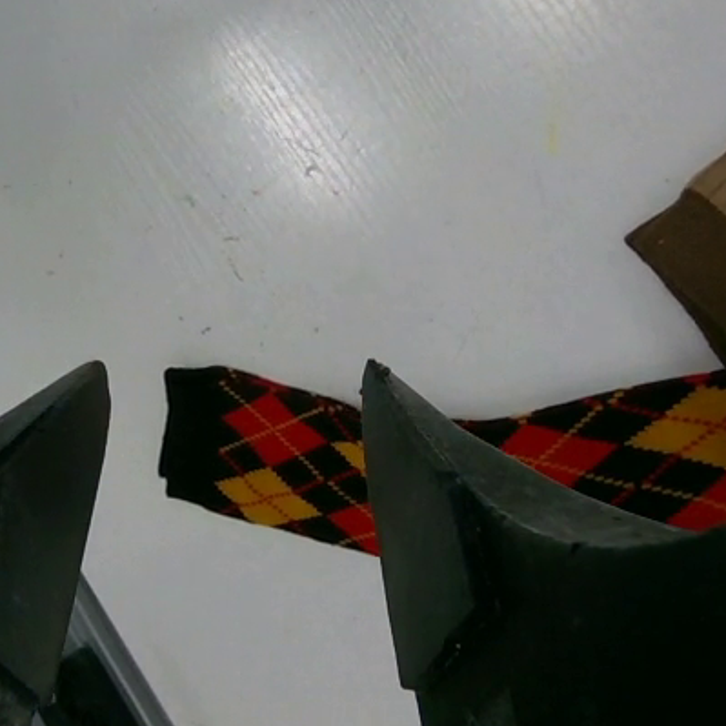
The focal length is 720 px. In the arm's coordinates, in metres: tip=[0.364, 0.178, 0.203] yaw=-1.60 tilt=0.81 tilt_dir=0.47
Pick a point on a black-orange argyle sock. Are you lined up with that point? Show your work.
Black-orange argyle sock: pixel (699, 450)
Going straight down, the gripper lands at: (446, 261)
Gap right in the picture ~ 0.103 m
Gap up in the picture ~ -0.067 m
Picture right, in the arm's axes = (cos(yaw), sin(yaw)) = (cos(-1.60), sin(-1.60)) = (-0.029, -1.000)
Picture up, in the arm's axes = (-sin(yaw), cos(yaw)) = (1.000, -0.029)
Move = gap right * picture right + gap up * picture up = 0.103 * (-0.029, -1.000) + (-0.067) * (1.000, -0.029) = (-0.070, -0.101) m
New position = tip + move = (0.364, 0.178) + (-0.070, -0.101) = (0.294, 0.077) m
Distance to move = sqrt((-0.070)**2 + (-0.101)**2) = 0.123 m
Lined up (within 0.02 m)? 0.123 >= 0.02, so no
